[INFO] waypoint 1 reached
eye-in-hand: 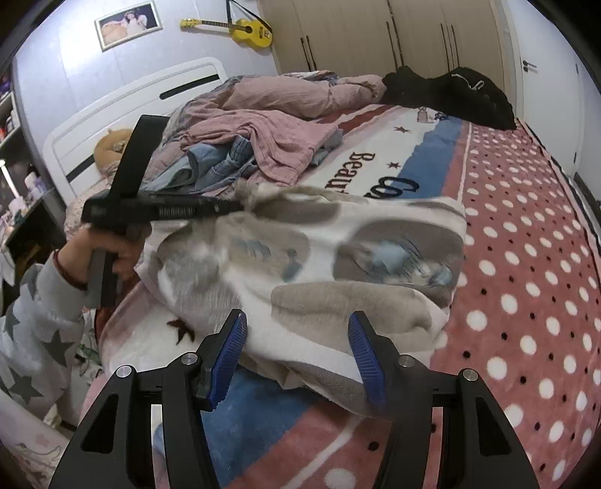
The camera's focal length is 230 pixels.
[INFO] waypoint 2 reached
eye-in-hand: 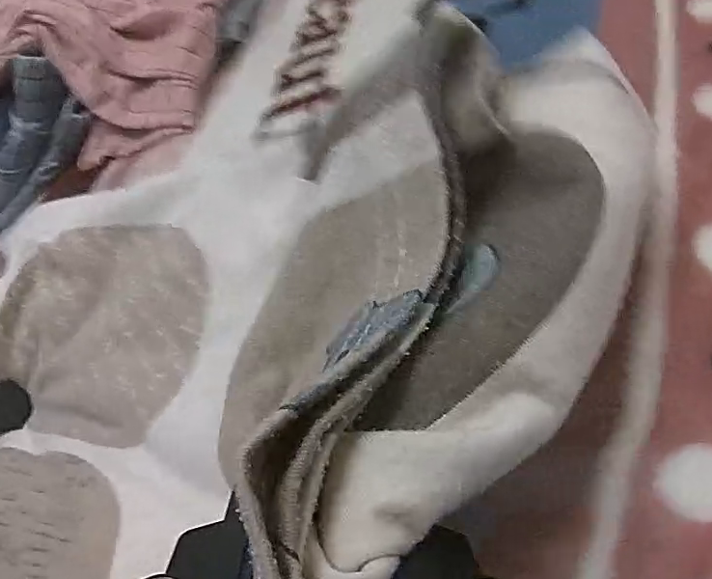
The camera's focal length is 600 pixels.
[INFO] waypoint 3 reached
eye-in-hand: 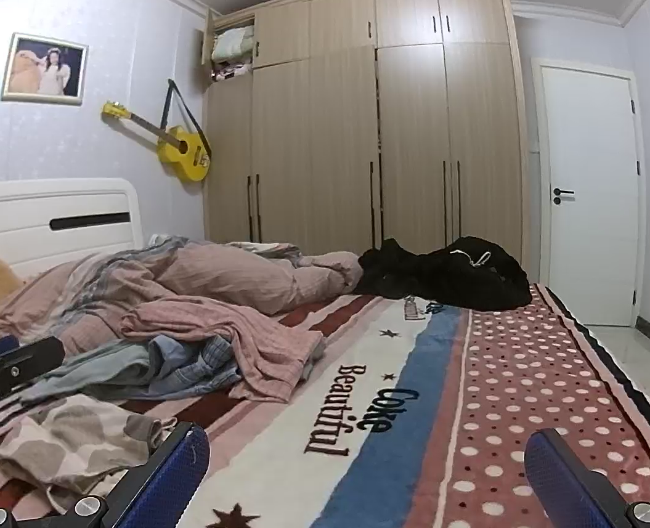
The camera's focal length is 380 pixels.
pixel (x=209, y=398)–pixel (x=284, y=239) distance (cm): 195
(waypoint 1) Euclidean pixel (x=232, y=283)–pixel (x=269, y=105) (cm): 81
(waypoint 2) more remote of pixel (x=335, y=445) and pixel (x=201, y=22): pixel (x=201, y=22)
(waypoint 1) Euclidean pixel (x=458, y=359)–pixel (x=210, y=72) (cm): 208
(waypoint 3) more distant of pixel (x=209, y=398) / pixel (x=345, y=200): pixel (x=345, y=200)
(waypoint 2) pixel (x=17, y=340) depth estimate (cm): 21
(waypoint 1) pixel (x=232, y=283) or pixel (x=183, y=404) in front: pixel (x=183, y=404)
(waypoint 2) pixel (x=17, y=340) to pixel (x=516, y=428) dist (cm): 19
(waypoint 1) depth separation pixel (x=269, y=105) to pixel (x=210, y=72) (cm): 59
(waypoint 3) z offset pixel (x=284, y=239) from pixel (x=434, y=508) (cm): 219
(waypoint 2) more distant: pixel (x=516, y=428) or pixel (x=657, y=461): pixel (x=657, y=461)
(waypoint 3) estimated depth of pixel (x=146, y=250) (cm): 102
